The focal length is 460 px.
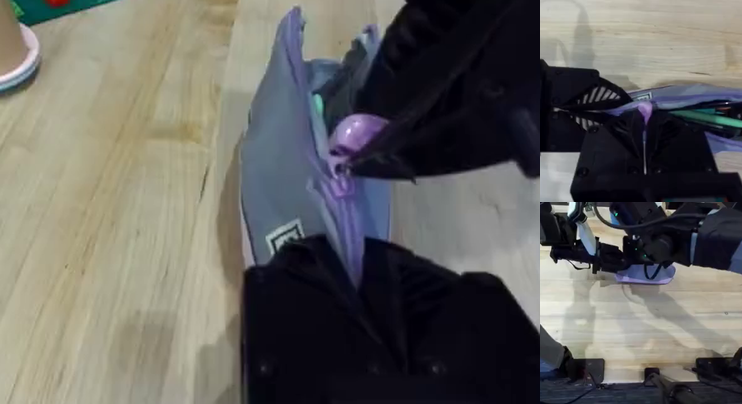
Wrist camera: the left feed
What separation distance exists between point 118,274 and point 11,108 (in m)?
0.156

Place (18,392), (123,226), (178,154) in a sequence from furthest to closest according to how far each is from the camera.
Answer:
(178,154), (123,226), (18,392)

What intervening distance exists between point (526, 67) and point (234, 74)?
280mm

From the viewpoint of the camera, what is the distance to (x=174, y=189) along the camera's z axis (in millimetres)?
298

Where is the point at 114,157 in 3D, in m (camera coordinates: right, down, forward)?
(-0.106, -0.031, 0.305)

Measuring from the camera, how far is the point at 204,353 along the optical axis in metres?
0.241

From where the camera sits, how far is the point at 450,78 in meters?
0.147

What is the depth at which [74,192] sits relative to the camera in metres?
0.283

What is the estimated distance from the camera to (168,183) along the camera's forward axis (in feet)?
0.987

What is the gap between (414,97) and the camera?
167mm

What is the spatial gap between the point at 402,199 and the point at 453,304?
184mm

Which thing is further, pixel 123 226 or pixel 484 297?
pixel 123 226

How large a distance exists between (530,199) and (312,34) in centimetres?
22.9

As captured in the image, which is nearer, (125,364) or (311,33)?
(125,364)

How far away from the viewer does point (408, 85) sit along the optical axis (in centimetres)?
17.4

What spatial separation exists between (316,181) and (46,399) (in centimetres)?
16.6

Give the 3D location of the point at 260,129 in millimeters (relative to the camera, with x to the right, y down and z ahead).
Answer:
(-5, -36, 227)

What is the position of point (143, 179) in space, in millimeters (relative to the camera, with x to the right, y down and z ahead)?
(-84, -15, 298)

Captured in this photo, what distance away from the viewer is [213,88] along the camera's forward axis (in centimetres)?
36.3

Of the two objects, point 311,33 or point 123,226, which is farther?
point 311,33

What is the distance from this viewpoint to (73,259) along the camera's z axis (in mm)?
256

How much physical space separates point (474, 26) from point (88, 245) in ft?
0.723

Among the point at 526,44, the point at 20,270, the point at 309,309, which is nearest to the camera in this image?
the point at 526,44
